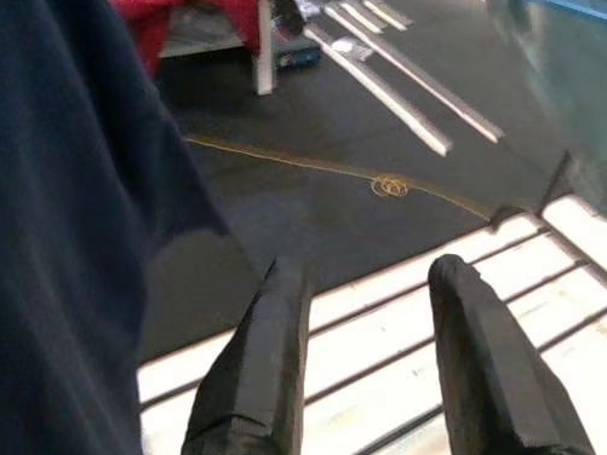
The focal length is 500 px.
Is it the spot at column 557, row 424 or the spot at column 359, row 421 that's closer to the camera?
The spot at column 557, row 424 is nearer.

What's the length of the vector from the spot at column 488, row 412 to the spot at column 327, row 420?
I'd say 80.6 cm.

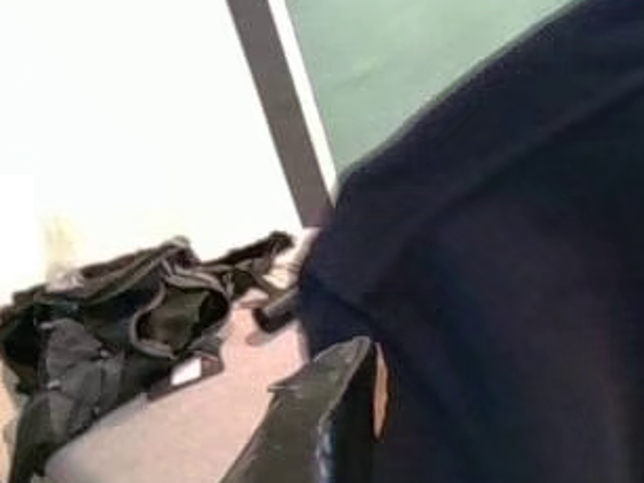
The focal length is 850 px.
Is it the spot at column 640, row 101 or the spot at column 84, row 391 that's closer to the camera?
The spot at column 640, row 101 is nearer.

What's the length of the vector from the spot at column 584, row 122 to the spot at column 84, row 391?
I'd say 89.0 cm.

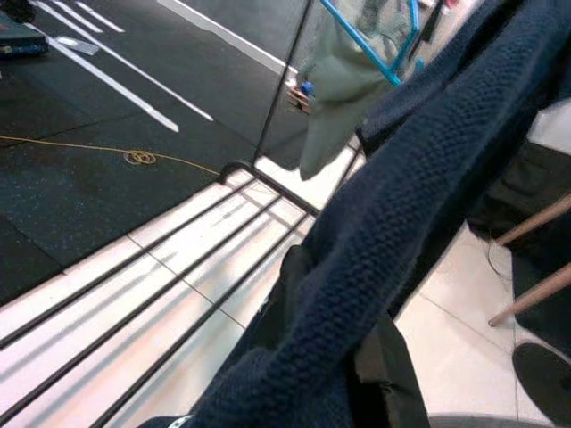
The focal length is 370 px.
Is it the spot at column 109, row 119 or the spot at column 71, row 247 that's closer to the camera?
The spot at column 71, row 247 is nearer.

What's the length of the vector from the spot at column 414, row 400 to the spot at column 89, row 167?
I'd say 111.4 cm.

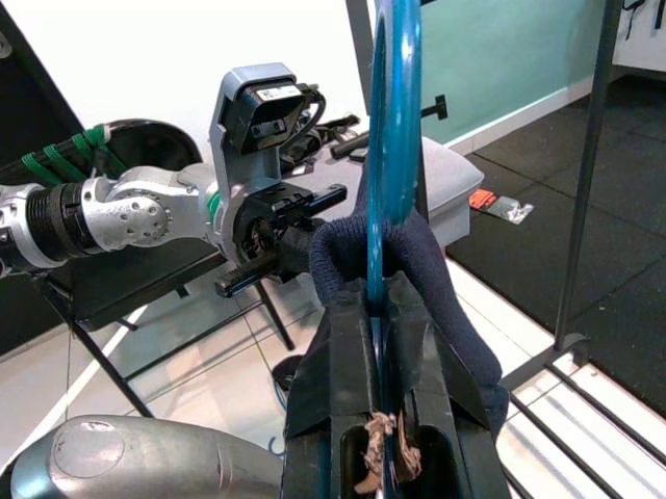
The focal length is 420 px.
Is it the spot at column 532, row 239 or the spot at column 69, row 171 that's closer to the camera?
The spot at column 69, row 171 is nearer.

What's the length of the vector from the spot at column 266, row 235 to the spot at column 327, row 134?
I'd say 94.6 cm.

